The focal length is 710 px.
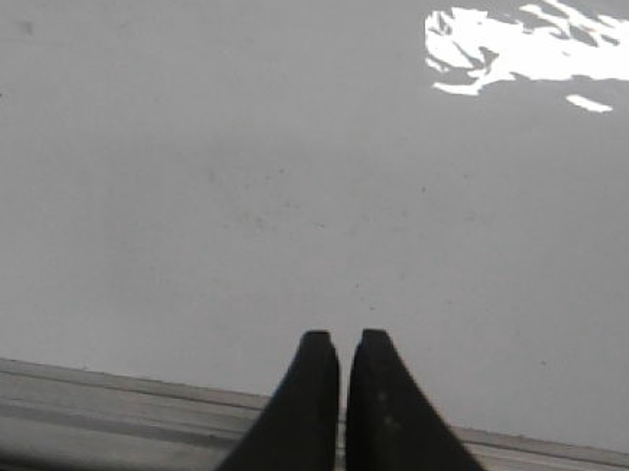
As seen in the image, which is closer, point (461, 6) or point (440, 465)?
point (440, 465)

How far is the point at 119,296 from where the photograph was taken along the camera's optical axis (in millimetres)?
173

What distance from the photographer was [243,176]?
0.174 metres

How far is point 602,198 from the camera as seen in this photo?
16.5 centimetres

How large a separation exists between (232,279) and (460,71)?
75 millimetres

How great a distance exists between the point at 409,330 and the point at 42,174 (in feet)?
0.318

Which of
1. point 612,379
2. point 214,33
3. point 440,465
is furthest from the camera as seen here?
point 214,33

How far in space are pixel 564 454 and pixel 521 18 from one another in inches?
4.06

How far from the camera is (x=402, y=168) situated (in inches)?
6.73

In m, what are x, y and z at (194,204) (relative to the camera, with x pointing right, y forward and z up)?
(-0.029, 0.175, 0.008)

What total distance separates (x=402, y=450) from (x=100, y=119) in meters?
0.129

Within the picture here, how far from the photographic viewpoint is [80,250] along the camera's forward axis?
0.575ft

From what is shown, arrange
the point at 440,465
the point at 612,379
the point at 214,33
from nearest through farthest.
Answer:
the point at 440,465 < the point at 612,379 < the point at 214,33

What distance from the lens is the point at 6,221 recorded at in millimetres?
178

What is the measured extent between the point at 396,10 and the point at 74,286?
10.4cm

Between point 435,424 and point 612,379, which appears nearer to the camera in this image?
point 435,424

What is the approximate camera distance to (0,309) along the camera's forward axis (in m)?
0.175

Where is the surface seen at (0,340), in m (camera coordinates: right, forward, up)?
(-0.073, 0.174, -0.024)

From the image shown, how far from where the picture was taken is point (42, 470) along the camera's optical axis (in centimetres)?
16.5

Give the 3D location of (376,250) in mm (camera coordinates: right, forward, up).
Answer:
(15, 169, -4)

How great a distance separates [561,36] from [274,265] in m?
0.091

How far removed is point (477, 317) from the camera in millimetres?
164

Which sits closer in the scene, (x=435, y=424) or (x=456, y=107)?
(x=435, y=424)
